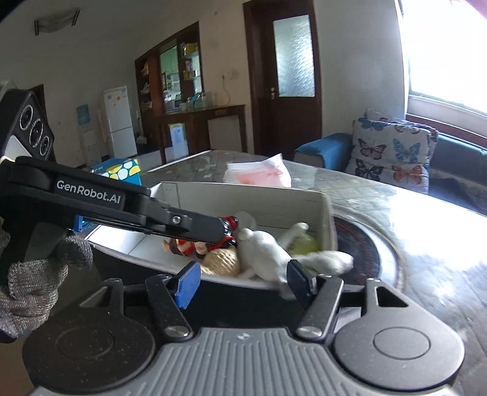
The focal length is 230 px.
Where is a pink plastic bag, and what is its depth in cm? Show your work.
Position in the image: (259, 175)
Edge pixels: (226, 168), (288, 171)
Size in the image = sqrt((288 - 226)**2 + (171 - 168)**2) = 62 px
Physical size ~ 12.1 cm
Distance from the camera = focal length * physical size / size in the image = 230 * 12.1 / 62 = 44.9 cm
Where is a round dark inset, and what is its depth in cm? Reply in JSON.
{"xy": [362, 247], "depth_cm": 30.3}
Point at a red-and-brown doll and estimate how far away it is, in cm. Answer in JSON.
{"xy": [195, 248], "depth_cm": 28.9}
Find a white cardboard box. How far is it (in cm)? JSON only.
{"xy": [243, 195], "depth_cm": 34.8}
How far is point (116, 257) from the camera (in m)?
0.20
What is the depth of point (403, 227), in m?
0.33
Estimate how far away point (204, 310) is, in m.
0.20
